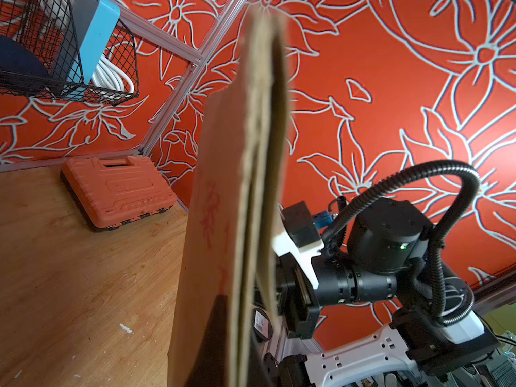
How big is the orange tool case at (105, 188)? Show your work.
Physical span ≈ 25.6 cm
Edge pixels: (76, 199), (158, 171)
Span in pixels = √((158 - 76)² + (199 - 171)²) = 87 px
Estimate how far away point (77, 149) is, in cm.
66.9
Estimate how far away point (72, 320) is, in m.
0.403
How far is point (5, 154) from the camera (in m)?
0.511
